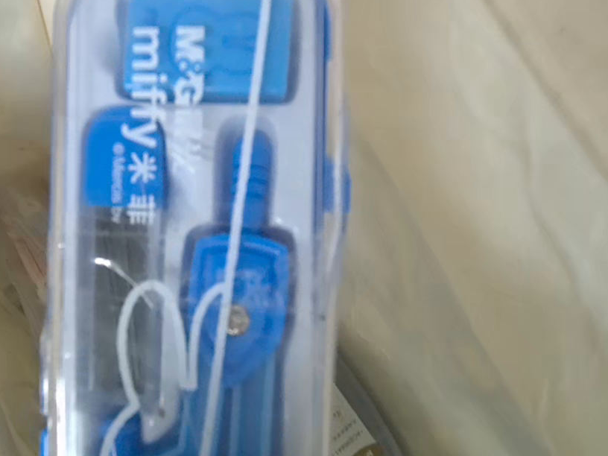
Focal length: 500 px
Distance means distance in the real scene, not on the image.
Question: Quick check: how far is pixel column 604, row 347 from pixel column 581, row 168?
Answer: About 3.7 centimetres.

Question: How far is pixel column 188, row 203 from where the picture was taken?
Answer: About 7.7 centimetres.

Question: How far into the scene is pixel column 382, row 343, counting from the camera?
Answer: About 22.4 centimetres.

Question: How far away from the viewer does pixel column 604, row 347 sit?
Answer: About 12.6 centimetres.

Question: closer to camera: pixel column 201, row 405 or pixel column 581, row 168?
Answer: Pixel column 201, row 405.

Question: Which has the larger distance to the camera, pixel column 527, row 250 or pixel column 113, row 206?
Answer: Pixel column 527, row 250.

